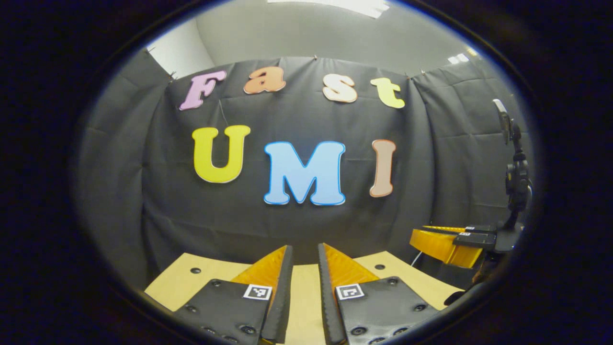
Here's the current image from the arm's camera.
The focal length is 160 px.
Operator: Range to the point at (422, 211)?
Robot: Around 26.7 inches.
Operator: Please report the distance between the lens and the table @ (209, 275).
Robot: I'd estimate 13.6 inches.
Operator: Is the point at (393, 237) or the point at (180, 216) the nearer one?
Robot: I'd say the point at (180, 216).
Operator: Tell me the distance from the viewpoint to the point at (430, 211).
Robot: Around 27.0 inches.
Operator: The table @ (209, 275) is how far from the point at (304, 194)?
Robot: The distance is about 20.4 inches.
